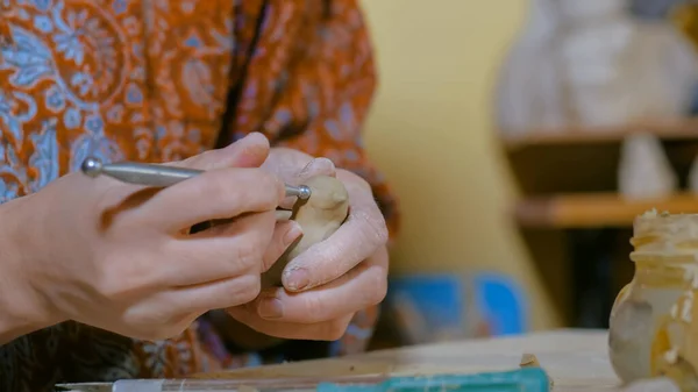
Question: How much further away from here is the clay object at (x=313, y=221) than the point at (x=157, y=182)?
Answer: About 10.1 cm

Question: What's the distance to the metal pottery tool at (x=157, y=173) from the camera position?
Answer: About 61.2 cm

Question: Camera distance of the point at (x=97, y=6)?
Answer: About 89.6 cm

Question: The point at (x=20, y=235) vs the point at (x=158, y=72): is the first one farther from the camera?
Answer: No

